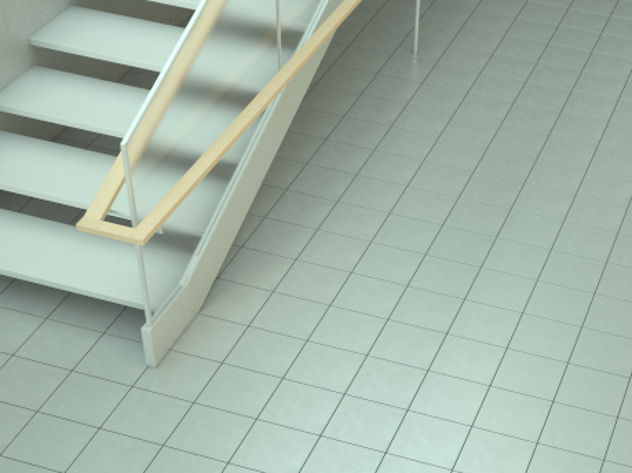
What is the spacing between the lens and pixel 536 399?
566cm

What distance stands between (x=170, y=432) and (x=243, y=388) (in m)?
0.45

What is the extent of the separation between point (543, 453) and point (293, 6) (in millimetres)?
2858

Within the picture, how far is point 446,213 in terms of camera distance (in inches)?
278

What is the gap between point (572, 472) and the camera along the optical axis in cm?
523

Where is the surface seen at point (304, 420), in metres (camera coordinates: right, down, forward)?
(-0.06, 0.85, 5.54)

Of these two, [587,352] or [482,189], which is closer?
[587,352]

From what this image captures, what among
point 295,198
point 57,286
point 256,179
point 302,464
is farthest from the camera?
point 295,198

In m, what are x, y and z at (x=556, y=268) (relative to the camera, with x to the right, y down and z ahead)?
(1.34, 0.17, 6.60)

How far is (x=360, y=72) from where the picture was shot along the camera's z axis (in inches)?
336

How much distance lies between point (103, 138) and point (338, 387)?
2750 mm

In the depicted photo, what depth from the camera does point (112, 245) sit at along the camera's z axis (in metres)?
6.45

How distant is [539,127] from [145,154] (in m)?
3.32

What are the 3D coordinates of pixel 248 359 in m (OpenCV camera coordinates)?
(-0.34, 0.61, 5.92)

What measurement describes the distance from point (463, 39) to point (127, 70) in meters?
2.39

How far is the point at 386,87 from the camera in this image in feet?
27.4

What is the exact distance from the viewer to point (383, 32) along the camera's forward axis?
357 inches

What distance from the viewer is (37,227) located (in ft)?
21.6

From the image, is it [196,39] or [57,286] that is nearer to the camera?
[196,39]

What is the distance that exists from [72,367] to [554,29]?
4901mm

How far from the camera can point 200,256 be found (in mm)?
6167

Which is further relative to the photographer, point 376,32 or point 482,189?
point 376,32

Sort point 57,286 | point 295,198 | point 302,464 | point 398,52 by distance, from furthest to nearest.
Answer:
point 398,52 > point 295,198 > point 57,286 > point 302,464
